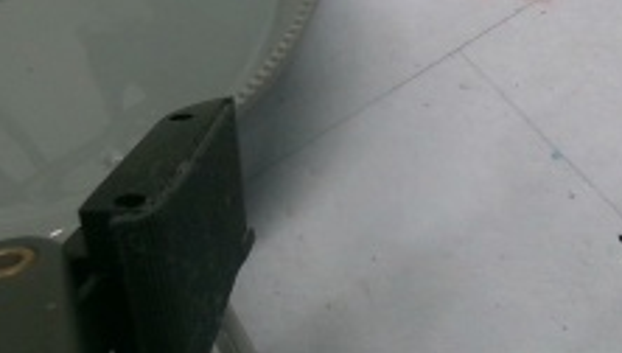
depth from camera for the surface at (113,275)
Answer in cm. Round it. Approx. 8 cm.
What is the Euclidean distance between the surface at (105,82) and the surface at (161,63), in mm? Approx. 17 mm.
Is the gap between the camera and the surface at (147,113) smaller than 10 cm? No.
